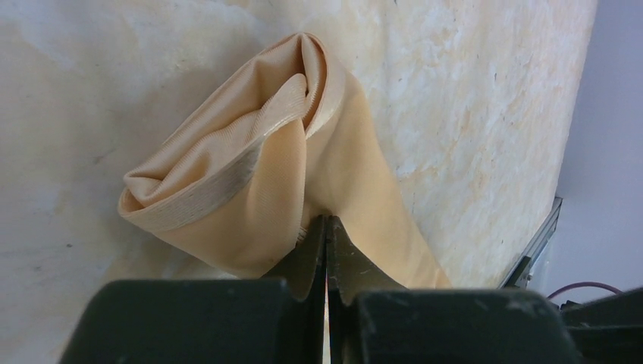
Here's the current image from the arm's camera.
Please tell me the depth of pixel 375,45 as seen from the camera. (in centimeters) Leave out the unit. 15.8
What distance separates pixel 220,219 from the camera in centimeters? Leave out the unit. 10.0
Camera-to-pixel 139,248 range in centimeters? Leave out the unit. 10.2
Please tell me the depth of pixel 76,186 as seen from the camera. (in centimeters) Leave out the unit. 8.7
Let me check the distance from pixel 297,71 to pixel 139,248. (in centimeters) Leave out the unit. 7.8
